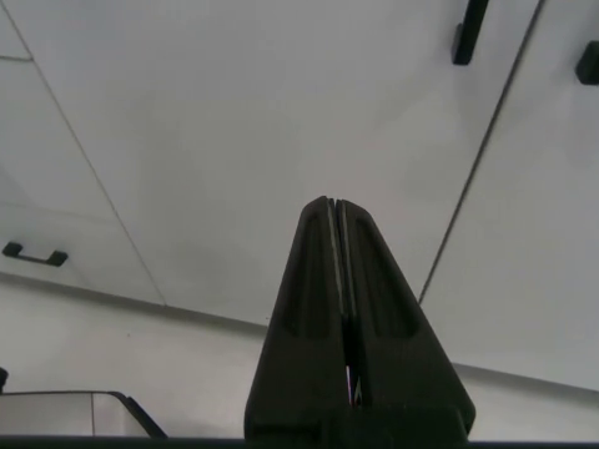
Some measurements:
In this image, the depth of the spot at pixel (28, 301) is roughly 81.7cm.
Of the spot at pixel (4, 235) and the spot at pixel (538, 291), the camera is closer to the spot at pixel (538, 291).
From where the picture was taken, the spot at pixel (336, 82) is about 32.8cm away.
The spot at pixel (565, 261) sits 43.8cm from the camera.
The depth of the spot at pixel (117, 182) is 47.5cm.
